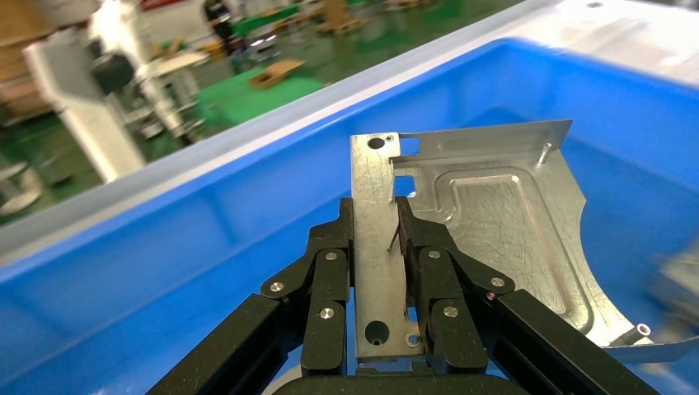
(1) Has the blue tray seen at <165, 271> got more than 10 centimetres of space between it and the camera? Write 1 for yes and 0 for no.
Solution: 1
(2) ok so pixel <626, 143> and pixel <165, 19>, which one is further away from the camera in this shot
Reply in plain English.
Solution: Depth comparison of pixel <626, 143> and pixel <165, 19>: the farther is pixel <165, 19>.
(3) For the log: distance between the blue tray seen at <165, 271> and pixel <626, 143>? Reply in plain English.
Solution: distance from the blue tray seen at <165, 271> to pixel <626, 143> is roughly 40 centimetres
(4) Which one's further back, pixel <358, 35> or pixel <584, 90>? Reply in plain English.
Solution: Of pixel <358, 35> and pixel <584, 90>, the more distant from the viewpoint is pixel <358, 35>.
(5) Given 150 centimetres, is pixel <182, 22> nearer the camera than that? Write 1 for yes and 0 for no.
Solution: 0
